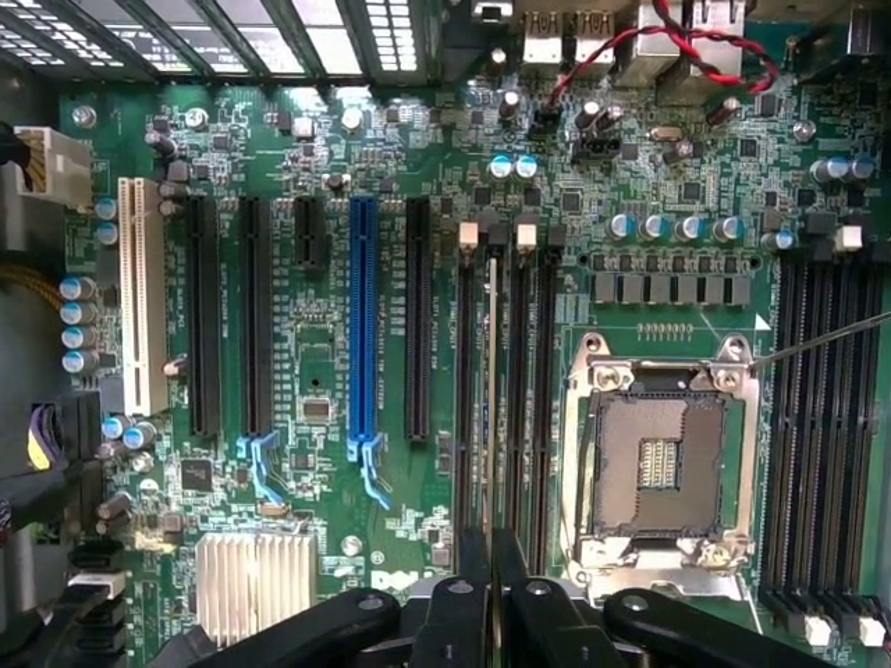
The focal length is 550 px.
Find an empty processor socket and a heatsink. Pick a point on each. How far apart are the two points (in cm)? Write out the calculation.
Empty processor socket: pixel (657, 461), depth ≈ 21.6 cm
Heatsink: pixel (254, 571), depth ≈ 21.2 cm
Difference across the image ≈ 16.4 cm
Depth difference = 21.6 - 21.2 = 0.4 cm
Distance = √(difference across the image² + depth difference²) = √(16.4² + 0.4²) = 16.4 cm
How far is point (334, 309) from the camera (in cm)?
21.1
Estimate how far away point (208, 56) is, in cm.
18.4
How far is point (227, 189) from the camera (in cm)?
20.7
